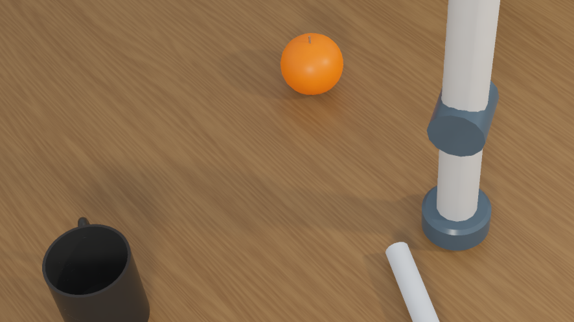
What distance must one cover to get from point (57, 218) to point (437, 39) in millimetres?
519

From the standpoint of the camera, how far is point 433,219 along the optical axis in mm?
1071

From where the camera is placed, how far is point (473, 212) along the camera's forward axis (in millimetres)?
1065

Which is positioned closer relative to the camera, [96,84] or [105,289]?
[105,289]

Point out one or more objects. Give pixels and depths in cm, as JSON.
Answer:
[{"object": "mug", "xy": [92, 271], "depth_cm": 107.1}]

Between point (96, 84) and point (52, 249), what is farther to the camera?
point (96, 84)

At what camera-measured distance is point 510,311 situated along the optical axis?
103.2 cm

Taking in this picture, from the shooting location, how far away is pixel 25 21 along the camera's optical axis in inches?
54.52

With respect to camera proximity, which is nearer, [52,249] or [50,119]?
[52,249]

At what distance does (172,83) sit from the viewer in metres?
1.28

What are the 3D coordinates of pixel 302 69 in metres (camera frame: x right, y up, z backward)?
(0.018, 0.108, -1.203)

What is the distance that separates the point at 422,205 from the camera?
3.572 ft

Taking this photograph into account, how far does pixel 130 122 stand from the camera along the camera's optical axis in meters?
1.25

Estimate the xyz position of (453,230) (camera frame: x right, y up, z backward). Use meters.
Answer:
(0.172, -0.072, -1.060)

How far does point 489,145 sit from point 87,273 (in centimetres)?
47.2

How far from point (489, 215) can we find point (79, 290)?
17.20 inches

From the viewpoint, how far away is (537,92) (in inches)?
48.17

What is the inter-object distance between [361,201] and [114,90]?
1.174 feet
